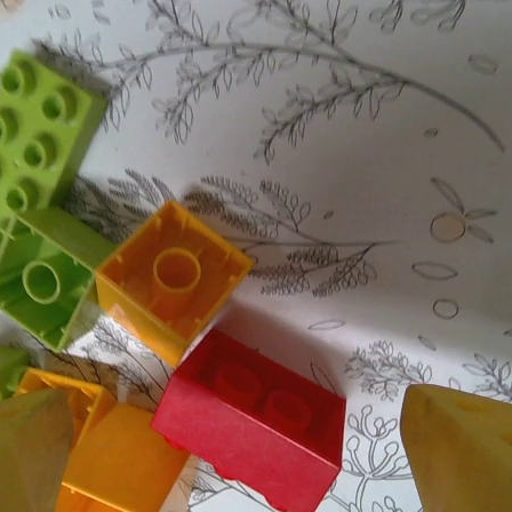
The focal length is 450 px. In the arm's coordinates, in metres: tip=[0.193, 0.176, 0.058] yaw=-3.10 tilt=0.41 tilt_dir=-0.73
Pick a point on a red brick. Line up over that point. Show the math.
Red brick: at (255, 414)
Where the gripper would land: (280, 329)
Offset right in the picture ≈ -0.002 m
Offset up in the picture ≈ -0.013 m
Picture right, in the arm's axes = (cos(yaw), sin(yaw)) = (cos(-3.10), sin(-3.10)) = (-0.999, -0.042)
Picture up, in the arm's axes = (-sin(yaw), cos(yaw)) = (0.042, -0.999)
Move = offset right · picture right + offset up · picture up = -0.002 · (-0.999, -0.042) + (-0.013) · (0.042, -0.999) = (0.001, 0.013) m
Goal = tip + move = (0.193, 0.176) + (0.001, 0.013) = (0.194, 0.189) m
Length of the move = √(0.001² + 0.013²) = 0.013 m
Lined up already (within 0.02 m)? 0.013 < 0.02, so yes
